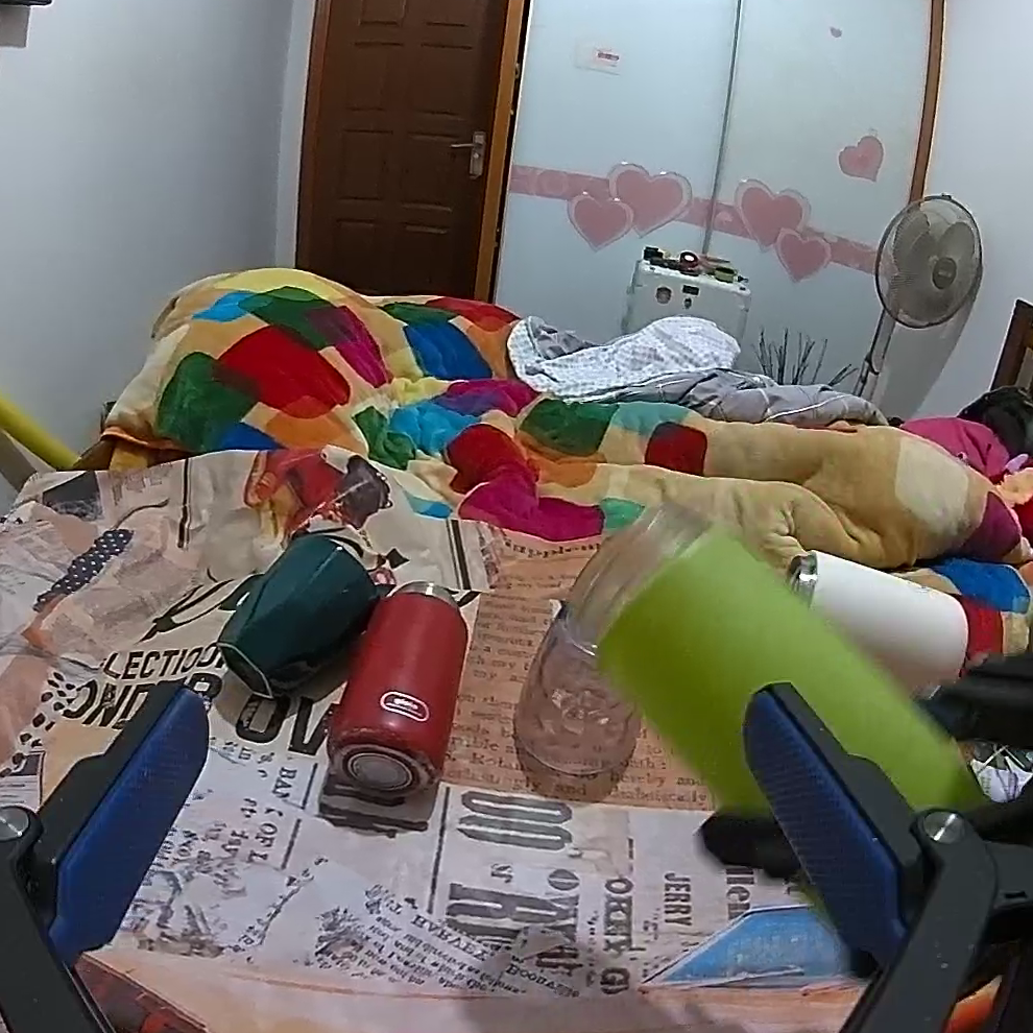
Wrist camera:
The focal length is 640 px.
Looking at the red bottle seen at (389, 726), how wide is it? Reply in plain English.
Around 57 mm across.
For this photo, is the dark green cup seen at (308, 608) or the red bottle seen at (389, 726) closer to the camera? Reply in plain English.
The red bottle is the nearer one.
